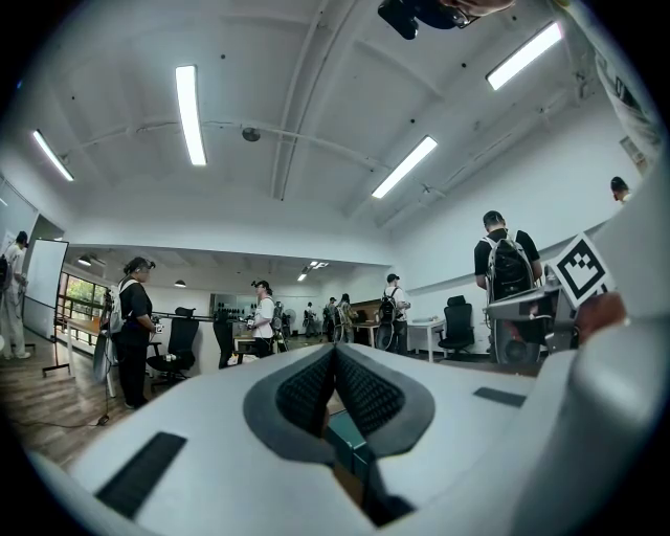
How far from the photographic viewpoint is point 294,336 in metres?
5.204

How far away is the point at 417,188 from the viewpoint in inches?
107.91

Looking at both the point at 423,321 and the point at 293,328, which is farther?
the point at 293,328

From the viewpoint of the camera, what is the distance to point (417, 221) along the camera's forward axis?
10.625 ft

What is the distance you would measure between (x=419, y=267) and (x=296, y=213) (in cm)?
283.8

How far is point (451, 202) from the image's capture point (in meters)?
2.487

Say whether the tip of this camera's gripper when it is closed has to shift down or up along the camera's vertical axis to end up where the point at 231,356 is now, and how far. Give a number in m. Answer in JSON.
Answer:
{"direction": "down", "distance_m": 1.119}

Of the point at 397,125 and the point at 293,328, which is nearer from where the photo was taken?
the point at 397,125

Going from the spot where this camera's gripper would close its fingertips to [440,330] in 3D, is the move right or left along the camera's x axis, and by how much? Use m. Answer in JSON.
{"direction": "right", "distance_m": 1.823}

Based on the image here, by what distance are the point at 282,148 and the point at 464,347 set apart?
3.997 metres

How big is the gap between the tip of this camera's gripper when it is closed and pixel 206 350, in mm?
2716

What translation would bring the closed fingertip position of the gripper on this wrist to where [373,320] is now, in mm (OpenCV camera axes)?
(1226, 1641, 4646)

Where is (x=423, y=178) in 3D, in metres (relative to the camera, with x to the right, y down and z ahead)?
(1.684, -1.675, 2.518)

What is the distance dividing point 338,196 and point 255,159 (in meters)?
1.744

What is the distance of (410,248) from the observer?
340.4 cm

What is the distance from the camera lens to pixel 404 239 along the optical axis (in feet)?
11.696

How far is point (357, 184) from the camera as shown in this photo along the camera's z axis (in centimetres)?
287.6

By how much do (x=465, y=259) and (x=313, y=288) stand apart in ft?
14.638

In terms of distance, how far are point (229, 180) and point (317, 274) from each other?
3.937 m

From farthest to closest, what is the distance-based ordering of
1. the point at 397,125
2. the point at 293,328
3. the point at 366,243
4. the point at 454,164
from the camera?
the point at 293,328 → the point at 366,243 → the point at 454,164 → the point at 397,125

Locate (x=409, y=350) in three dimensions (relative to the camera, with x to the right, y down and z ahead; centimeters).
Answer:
(177.3, 194.5, 324.4)

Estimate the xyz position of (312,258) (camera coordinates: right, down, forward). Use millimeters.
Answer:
(-409, -174, 2977)

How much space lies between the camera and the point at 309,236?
3.071m

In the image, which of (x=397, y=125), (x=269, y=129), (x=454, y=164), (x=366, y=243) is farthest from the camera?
(x=366, y=243)

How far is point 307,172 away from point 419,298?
135.91 inches

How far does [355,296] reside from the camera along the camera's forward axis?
5506mm

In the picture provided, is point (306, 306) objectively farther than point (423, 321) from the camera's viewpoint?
Yes
